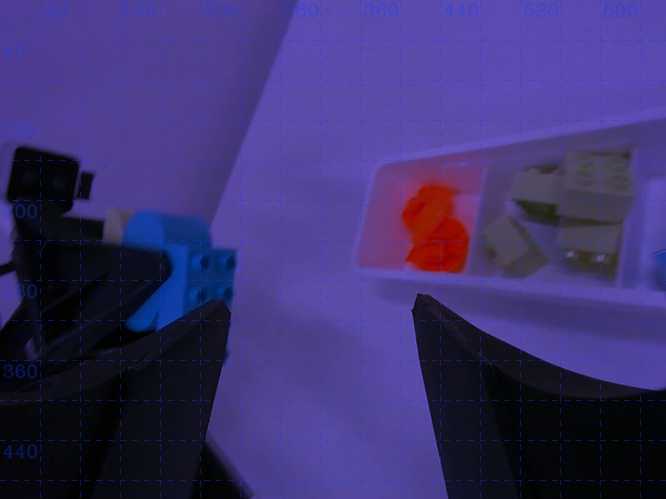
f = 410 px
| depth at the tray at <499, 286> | 23 centimetres. |
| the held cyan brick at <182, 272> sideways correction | 7 centimetres to the left. |
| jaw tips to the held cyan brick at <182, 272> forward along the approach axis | 4 centimetres. |
